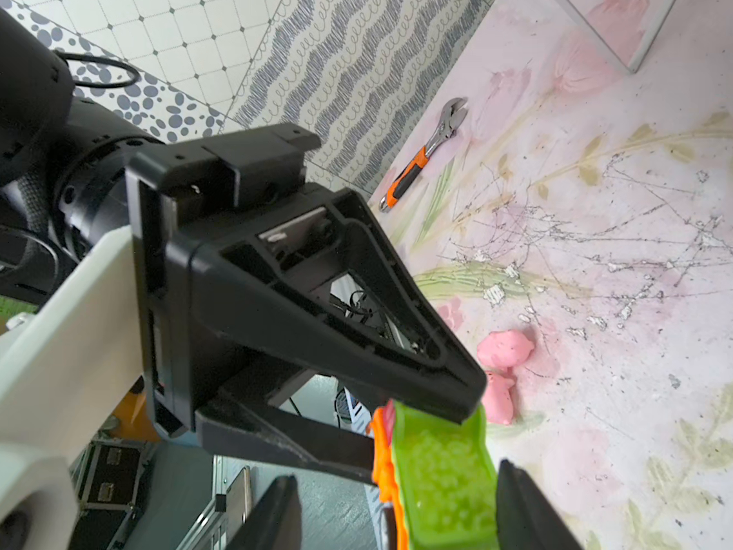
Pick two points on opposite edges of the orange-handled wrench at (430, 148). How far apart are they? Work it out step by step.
Real size ≈ 18.8 cm
Opposite edges: (390, 208), (464, 98)
Size in pixels = √((464 − 390)² + (208 − 98)²) = 133 px
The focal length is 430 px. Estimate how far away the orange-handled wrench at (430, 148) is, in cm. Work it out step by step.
Distance from the camera = focal length × real size / size in pixels = 430 × 18.8 / 133 = 60.8 cm
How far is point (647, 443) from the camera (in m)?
0.301
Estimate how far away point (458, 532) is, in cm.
10.1
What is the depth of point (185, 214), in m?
0.120
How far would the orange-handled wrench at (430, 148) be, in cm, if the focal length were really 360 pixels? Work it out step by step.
Distance from the camera = focal length × real size / size in pixels = 360 × 18.8 / 133 = 50.9 cm
